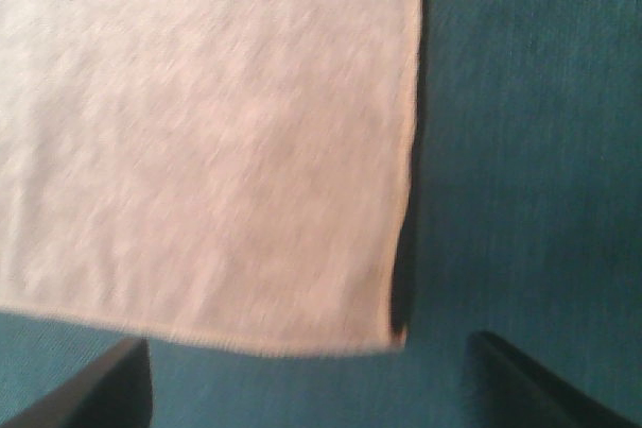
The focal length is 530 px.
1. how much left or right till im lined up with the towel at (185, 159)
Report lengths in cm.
Close to 4.6 cm left.
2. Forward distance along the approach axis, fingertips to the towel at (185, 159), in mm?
The towel at (185, 159) is 115 mm ahead.
